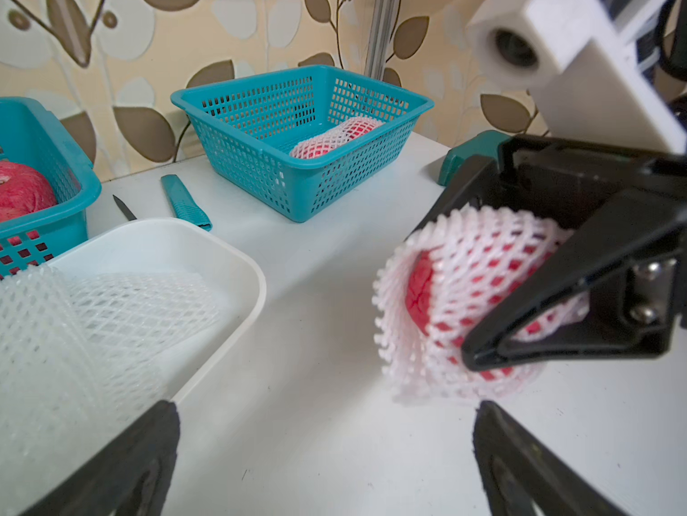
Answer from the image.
**Question:** With x increasing rightward, is the step dx from the image centre to the apple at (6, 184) positive?
**Answer:** no

**Question:** If the camera rolled a full turn around its lens axis, which side of the image would the apple be on, left or right?
**Answer:** left

